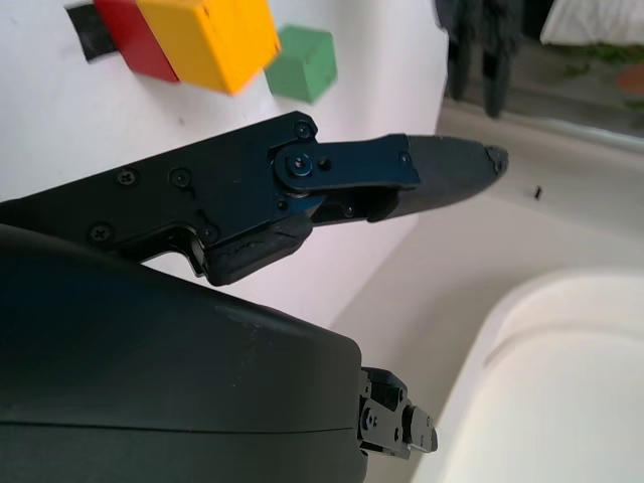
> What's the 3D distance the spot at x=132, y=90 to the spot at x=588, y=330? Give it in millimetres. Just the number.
1316
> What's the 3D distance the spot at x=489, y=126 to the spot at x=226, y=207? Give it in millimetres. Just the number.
2481
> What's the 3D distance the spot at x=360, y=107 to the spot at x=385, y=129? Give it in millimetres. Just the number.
115
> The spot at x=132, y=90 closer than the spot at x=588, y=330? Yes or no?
yes
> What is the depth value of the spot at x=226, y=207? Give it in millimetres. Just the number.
82
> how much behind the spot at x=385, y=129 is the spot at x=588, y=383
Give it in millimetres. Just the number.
379
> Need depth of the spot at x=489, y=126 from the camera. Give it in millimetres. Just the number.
2277
